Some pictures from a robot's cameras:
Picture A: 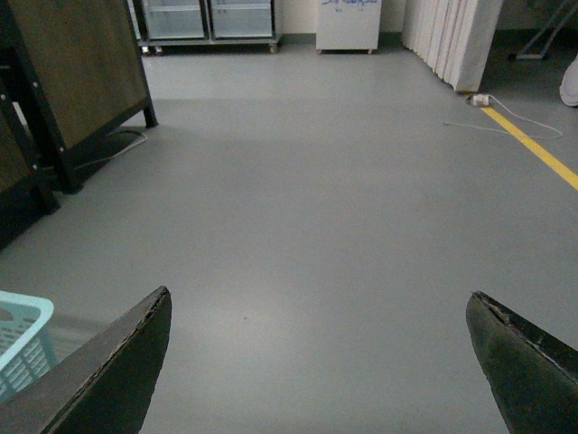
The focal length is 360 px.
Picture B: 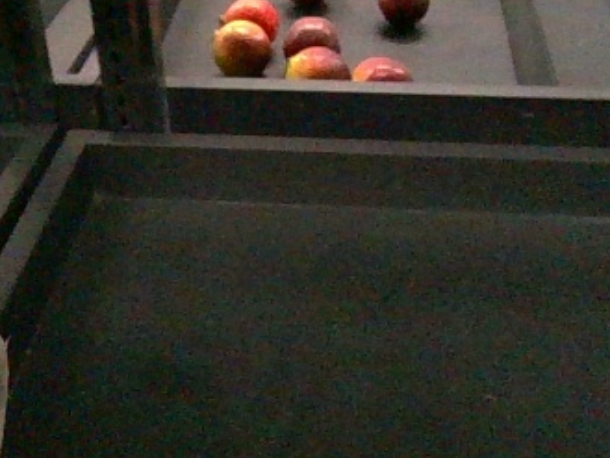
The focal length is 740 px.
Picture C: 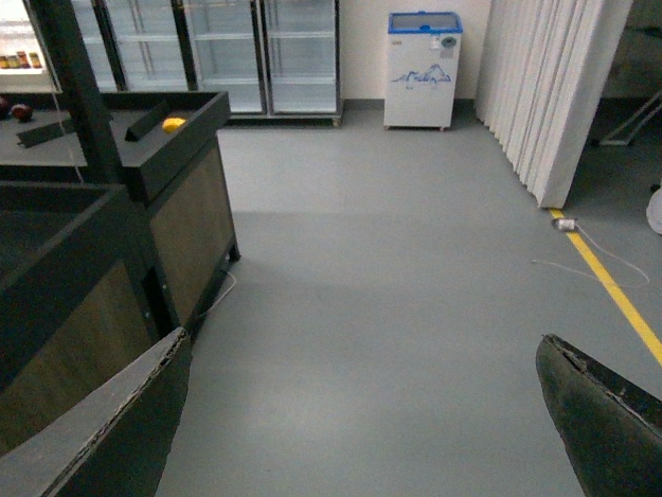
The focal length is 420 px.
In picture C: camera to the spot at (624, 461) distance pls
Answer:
Approximately 2.9 in.
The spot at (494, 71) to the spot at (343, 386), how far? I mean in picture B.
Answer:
Just about 23.3 in.
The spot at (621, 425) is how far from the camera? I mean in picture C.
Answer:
Somewhere near 2.9 in.
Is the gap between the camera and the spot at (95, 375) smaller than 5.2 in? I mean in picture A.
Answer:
yes
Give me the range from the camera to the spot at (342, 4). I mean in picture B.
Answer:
48.1 in from the camera.
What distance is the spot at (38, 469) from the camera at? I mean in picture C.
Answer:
The depth is 2.3 in.
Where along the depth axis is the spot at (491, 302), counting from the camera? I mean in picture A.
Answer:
About 3.6 in from the camera.
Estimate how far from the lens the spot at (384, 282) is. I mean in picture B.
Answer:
That's 28.5 in.
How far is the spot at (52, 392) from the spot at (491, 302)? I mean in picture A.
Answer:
Looks like 3.8 in.
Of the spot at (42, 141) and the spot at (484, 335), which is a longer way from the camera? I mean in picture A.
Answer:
I'd go with the spot at (42, 141).
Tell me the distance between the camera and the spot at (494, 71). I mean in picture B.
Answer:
Close to 41.1 in.
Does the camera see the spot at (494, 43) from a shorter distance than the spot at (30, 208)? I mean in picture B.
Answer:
no
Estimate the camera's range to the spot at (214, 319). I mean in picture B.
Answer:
26.7 in, roughly.
